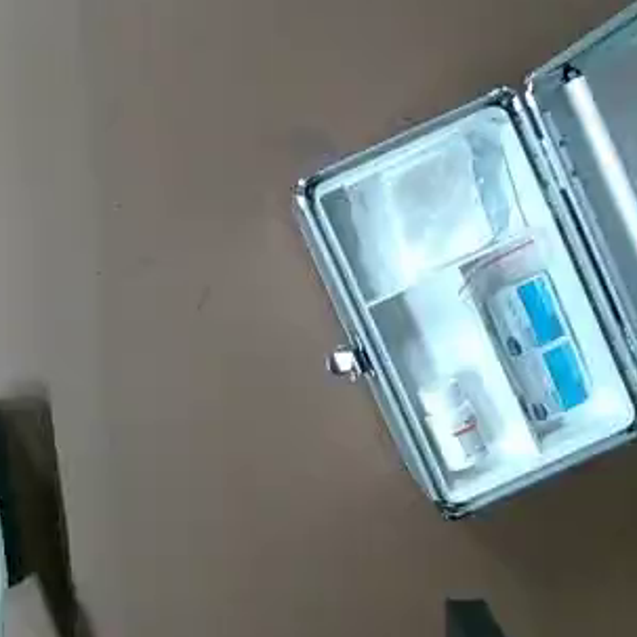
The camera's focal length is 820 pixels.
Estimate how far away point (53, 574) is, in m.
0.665
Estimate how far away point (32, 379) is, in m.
0.659
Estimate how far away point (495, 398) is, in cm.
55.9
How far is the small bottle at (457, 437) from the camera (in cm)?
55.3
